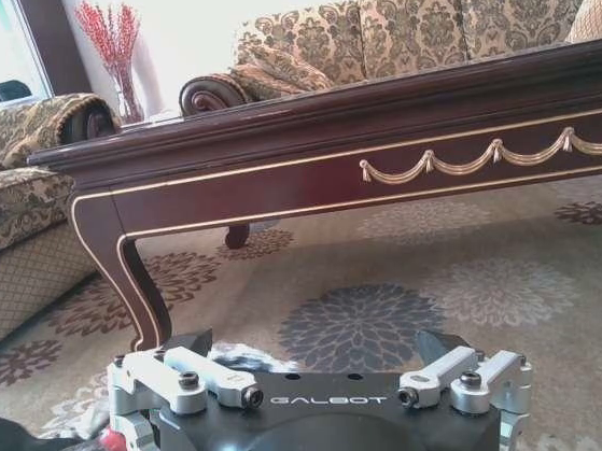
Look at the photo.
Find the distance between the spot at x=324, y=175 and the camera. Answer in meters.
0.771 metres

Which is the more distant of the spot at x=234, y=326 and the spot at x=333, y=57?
the spot at x=333, y=57

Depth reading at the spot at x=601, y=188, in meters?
1.491 metres

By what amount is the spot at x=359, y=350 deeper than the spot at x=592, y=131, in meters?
0.193 metres

